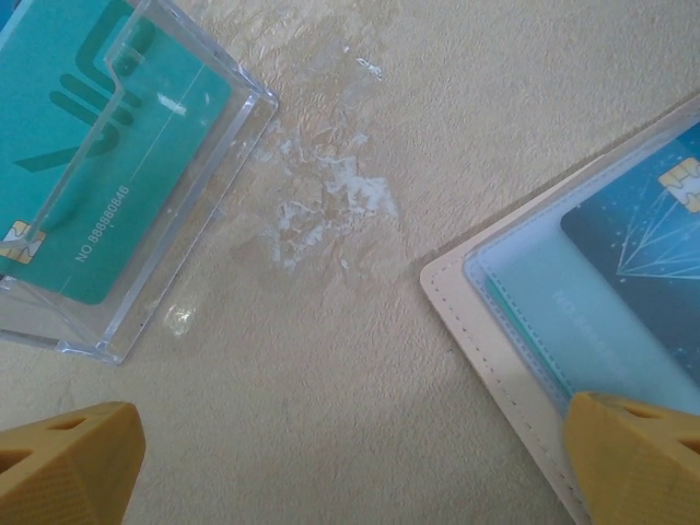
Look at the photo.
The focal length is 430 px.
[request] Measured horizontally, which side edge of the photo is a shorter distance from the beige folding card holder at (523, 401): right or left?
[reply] Right
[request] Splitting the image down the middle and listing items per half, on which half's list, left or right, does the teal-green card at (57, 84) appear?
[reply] Left
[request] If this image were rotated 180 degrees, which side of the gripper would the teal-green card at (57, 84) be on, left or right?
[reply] Right
